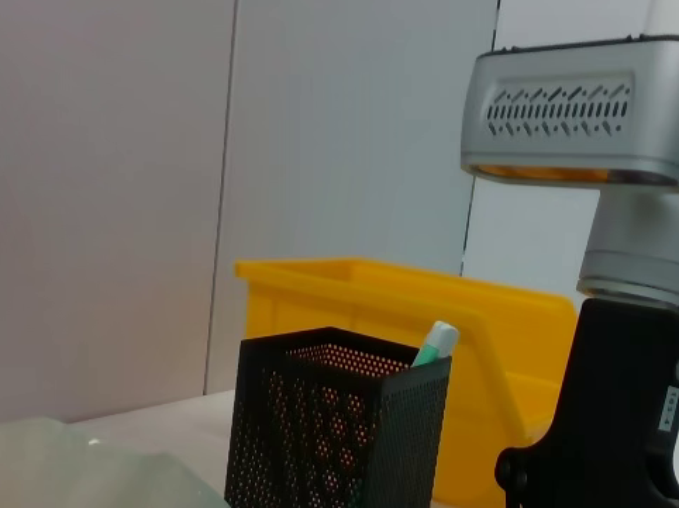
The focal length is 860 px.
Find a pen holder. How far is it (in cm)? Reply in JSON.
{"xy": [335, 470], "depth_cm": 35.9}
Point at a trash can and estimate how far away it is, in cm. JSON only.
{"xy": [378, 315], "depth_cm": 51.3}
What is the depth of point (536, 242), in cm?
96.3
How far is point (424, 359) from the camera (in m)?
0.392
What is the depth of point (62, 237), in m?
0.547
